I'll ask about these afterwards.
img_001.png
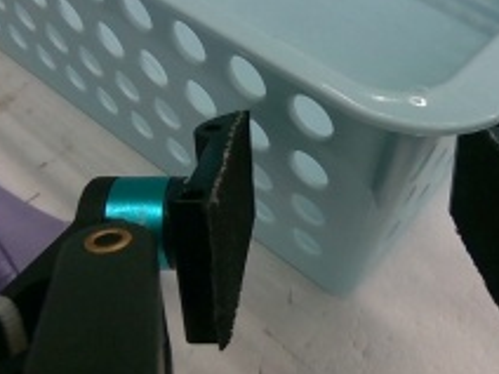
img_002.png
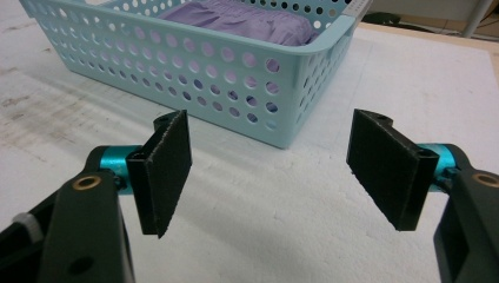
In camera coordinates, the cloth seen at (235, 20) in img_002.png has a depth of 29.1 cm.
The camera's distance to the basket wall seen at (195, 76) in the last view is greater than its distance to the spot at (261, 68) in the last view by 3.5 cm.
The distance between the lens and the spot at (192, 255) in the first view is 7.4 cm.
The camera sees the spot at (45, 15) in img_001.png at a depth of 15.3 cm.
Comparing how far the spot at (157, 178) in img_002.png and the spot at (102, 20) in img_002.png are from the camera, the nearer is the spot at (157, 178) in img_002.png.
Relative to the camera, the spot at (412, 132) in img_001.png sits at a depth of 7.6 cm.
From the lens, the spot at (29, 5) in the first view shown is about 15.6 cm away.
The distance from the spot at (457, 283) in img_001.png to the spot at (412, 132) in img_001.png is 8.3 cm.
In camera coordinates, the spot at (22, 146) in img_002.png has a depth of 19.9 cm.
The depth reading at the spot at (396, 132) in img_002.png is 8.6 cm.
